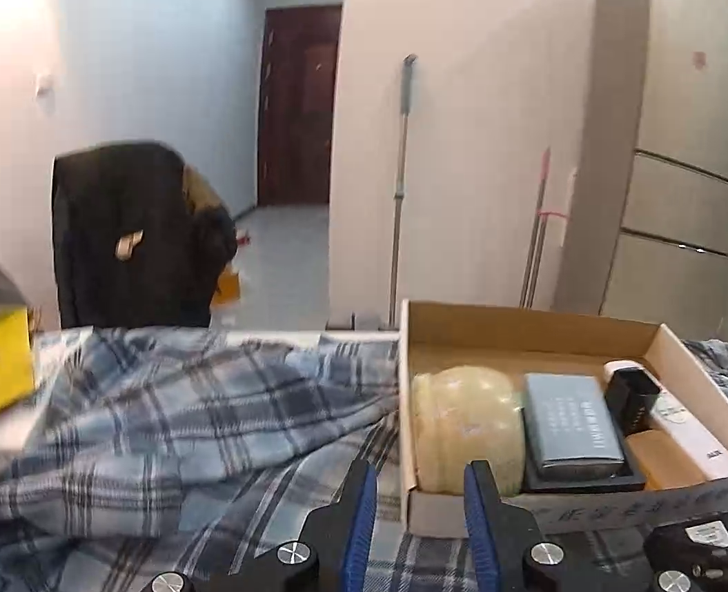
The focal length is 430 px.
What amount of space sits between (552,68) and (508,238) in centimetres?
72.6

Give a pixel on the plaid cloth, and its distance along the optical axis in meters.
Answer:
(157, 421), 0.229 meters

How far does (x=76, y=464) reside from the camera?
171mm

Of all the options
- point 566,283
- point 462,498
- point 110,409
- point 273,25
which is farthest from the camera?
point 273,25

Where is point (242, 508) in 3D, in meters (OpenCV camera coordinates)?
(-0.067, 0.107, 0.195)

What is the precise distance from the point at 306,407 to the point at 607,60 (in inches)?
60.67

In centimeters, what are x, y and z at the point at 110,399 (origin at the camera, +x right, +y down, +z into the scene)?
(-17.6, 6.2, 24.8)

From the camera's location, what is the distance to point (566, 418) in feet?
0.668

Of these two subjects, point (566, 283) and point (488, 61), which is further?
point (566, 283)

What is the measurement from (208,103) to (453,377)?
3456mm

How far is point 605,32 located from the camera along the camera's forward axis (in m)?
1.138

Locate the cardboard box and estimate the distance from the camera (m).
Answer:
[557,326], 0.328 m

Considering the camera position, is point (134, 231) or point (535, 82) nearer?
point (134, 231)

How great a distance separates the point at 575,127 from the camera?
142.0 cm

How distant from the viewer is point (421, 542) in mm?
183

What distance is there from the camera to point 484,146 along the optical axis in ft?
4.928

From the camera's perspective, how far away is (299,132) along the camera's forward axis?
13.287ft

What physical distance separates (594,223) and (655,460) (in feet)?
4.298

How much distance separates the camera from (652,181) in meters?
1.016
